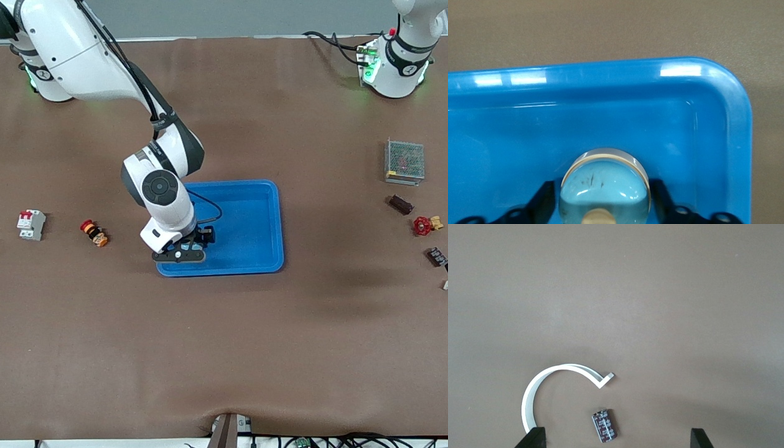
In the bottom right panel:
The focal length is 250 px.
* **measured fingertip distance to the white curved clip seen at column 531, row 397:** 31.5 cm
* **required lateral move for the small dark capacitor seen at column 605, row 425:** Left
* **the small dark capacitor seen at column 605, row 425 depth along approach from fingertips:** 22.4 cm
